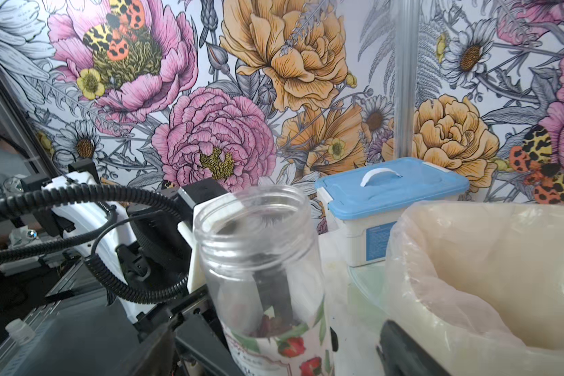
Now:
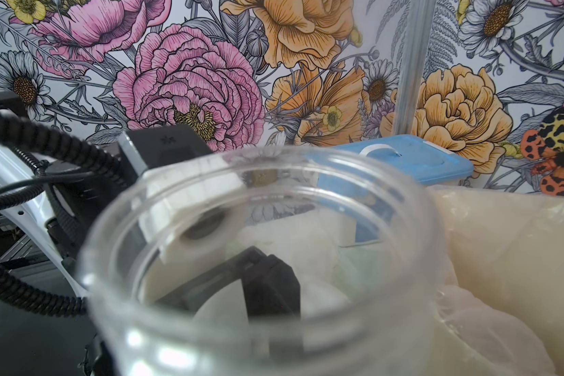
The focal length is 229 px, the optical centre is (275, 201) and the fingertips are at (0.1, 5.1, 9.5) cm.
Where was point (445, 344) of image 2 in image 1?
[421, 318]
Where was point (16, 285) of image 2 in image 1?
[119, 283]
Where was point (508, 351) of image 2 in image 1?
[467, 319]
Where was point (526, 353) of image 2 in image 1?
[484, 322]
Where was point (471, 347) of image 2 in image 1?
[437, 316]
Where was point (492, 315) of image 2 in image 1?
[457, 296]
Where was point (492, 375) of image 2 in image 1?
[452, 333]
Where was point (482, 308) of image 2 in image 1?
[450, 291]
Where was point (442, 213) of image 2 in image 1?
[429, 224]
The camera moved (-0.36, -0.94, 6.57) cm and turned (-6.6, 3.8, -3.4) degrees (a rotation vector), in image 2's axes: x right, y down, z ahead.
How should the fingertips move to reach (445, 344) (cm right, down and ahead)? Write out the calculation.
Match in image 1: (421, 318)
Lens distortion: small
Corrected for the turn = (421, 318) rotated by (6.6, -3.8, 3.4) degrees = (388, 290)
Shift in x = 388 - 445 = -57 px
Pixels from centre = 388 - 275 = 113 px
Depth = (focal length * move right - pixels from centre * move ahead) / shift = (229 * (-0.36) - 113 * 6.57) / (-57) = (-82.44 - 742.41) / (-57) = -824.85 / (-57) = 14.5 cm
Right of the camera ~ 10.8 cm
Down from the camera ~ 8.5 cm
Offset = (right, down, depth) - fingertips = (10.8, 8.5, 14.5) - (0.1, 5.1, 9.5) = (10.7, 3.4, 5.0) cm
Between the fingers? no
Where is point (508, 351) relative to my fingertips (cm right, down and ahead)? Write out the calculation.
Match in image 1: (467, 319)
Lens distortion: small
Corrected for the turn = (467, 319) rotated by (6.6, -3.8, 3.4) degrees = (428, 292)
Shift in x = 428 - 508 = -80 px
Pixels from centre = 428 - 275 = 153 px
Depth = (focal length * move right - pixels from centre * move ahead) / shift = (229 * (-0.36) - 153 * 6.57) / (-80) = (-82.44 - 1005.21) / (-80) = -1087.65 / (-80) = 13.6 cm
Right of the camera ~ 13.9 cm
Down from the camera ~ 8.3 cm
Offset = (right, down, depth) - fingertips = (13.9, 8.3, 13.6) - (0.1, 5.1, 9.5) = (13.8, 3.2, 4.1) cm
Between the fingers? no
